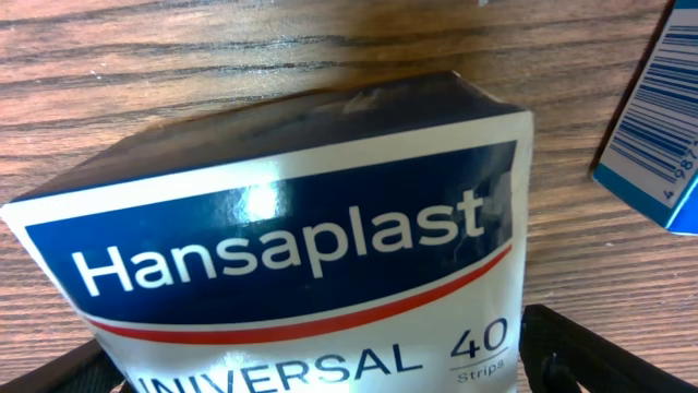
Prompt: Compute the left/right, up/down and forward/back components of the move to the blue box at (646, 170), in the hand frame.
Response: 2.4 inches right, then 1.8 inches up, then 0.2 inches back

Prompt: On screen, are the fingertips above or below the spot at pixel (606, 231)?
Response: below

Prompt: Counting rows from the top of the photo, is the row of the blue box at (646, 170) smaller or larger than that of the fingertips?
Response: smaller

